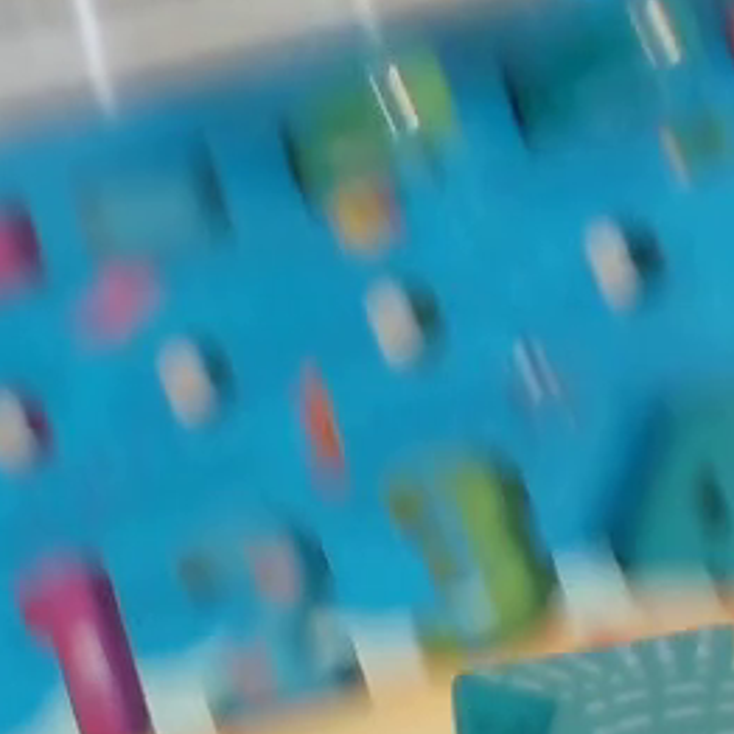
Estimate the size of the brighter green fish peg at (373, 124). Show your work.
Actual span ~ 3.0 cm
Edges: (299, 167), (447, 82)
Span in the image = sqrt((447 - 299)**2 + (167 - 82)**2) = 171 px
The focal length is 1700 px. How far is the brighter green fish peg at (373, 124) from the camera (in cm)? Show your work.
Distance from the camera = focal length * actual span / span in the image = 1700 * 3.0 / 171 = 29.8 cm
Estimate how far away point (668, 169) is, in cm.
29.6
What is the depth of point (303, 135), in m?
0.298
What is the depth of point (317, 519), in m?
0.299
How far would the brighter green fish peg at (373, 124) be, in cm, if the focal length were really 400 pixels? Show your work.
Distance from the camera = focal length * actual span / span in the image = 400 * 3.0 / 171 = 7.0 cm
